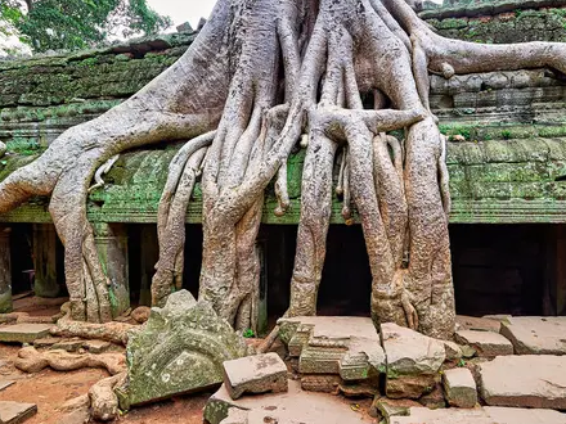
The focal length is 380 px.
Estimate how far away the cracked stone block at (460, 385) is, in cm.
216.2
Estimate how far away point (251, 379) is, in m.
2.367
